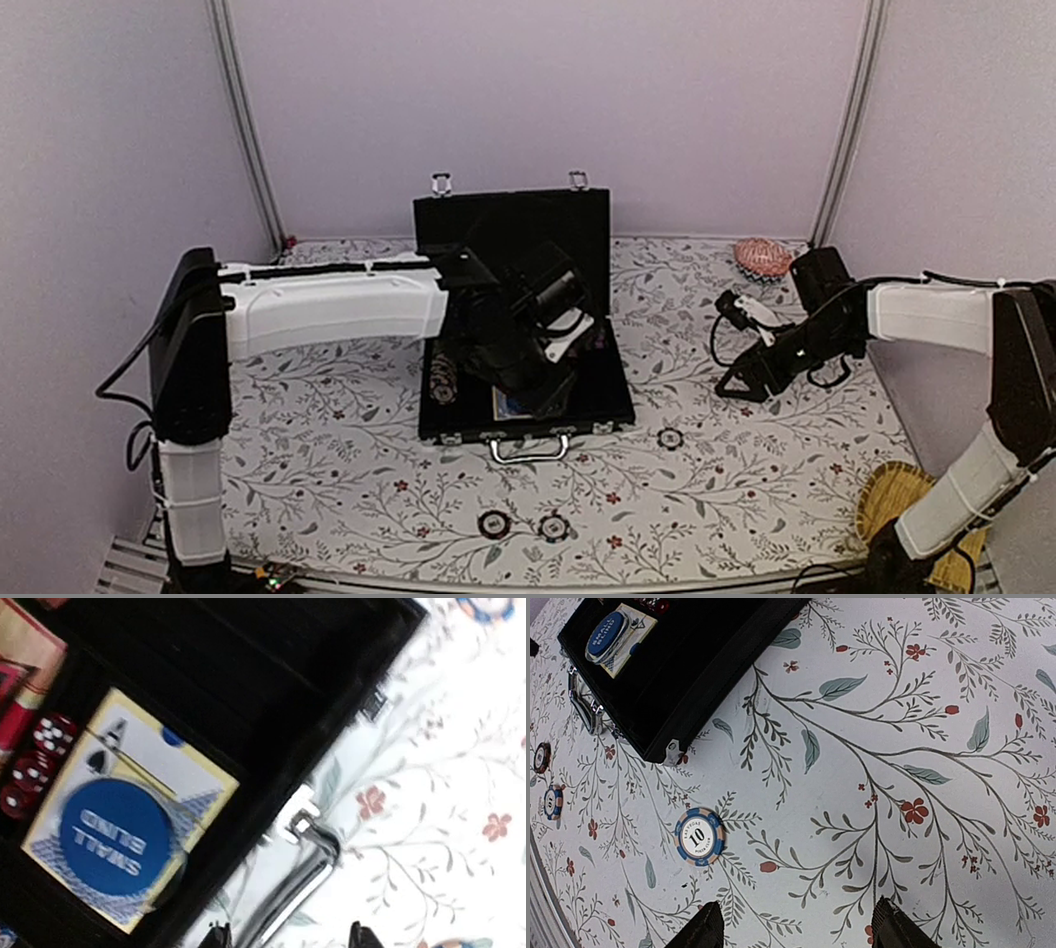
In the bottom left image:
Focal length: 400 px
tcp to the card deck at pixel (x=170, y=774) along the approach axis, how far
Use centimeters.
~7.3 centimeters.
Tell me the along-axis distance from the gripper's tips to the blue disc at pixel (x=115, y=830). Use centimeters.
~5.2 centimeters.
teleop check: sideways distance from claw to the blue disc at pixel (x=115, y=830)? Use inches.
Left: 2.7 inches.
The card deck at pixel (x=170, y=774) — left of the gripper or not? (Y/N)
Y.
